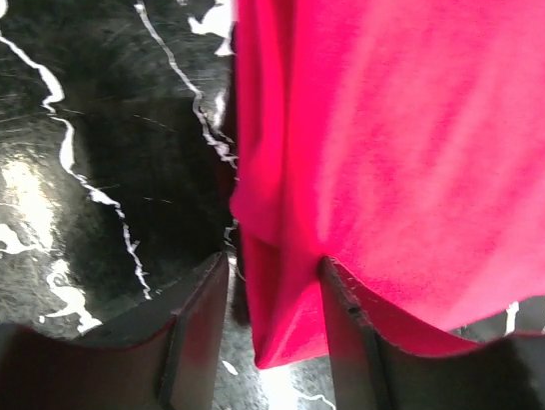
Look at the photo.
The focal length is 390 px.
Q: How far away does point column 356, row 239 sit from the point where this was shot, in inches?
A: Approximately 5.9 in.
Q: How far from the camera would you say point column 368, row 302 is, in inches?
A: 3.8 in from the camera.
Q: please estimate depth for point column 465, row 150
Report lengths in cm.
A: Close to 15.6 cm.
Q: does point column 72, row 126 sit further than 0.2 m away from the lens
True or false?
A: False
